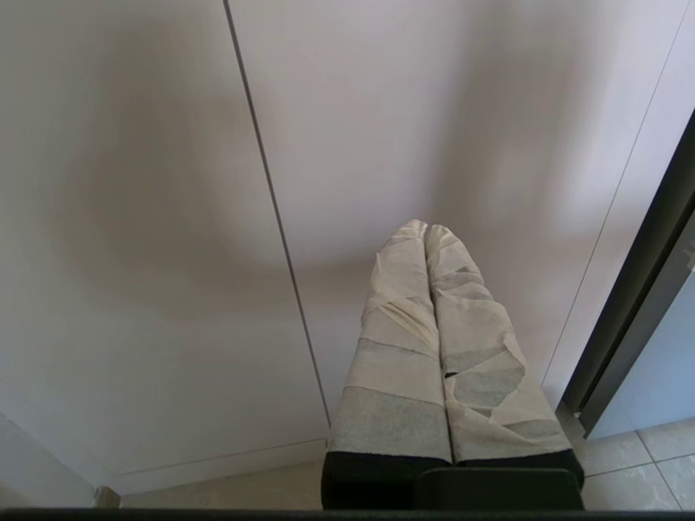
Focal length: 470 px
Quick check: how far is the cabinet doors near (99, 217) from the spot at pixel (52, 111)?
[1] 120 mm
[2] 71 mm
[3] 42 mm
1
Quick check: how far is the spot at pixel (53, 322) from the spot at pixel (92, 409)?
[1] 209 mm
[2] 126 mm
1
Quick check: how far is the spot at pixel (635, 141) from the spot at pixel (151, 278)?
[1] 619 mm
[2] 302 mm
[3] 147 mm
1
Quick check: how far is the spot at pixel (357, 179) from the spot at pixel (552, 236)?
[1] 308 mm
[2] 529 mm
1
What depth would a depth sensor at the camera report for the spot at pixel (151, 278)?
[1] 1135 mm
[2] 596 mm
2
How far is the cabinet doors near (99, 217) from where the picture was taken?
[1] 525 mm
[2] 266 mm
1
